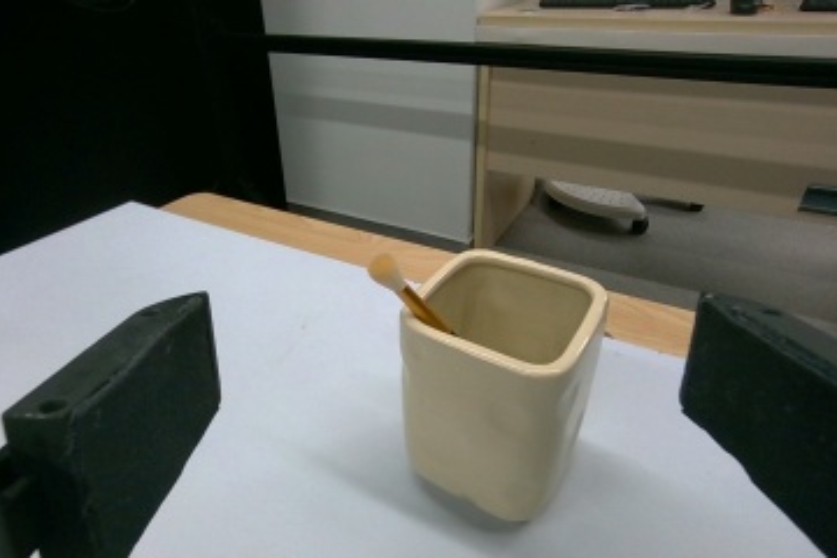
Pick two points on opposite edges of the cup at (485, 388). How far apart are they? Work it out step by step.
Real size ≈ 12.4 cm
Edges: (459, 496), (518, 259)
Apparent size = √((518 − 459)² + (496 − 259)²) = 244 px
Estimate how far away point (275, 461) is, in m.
0.290
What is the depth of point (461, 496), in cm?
25.7
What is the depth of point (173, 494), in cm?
27.3
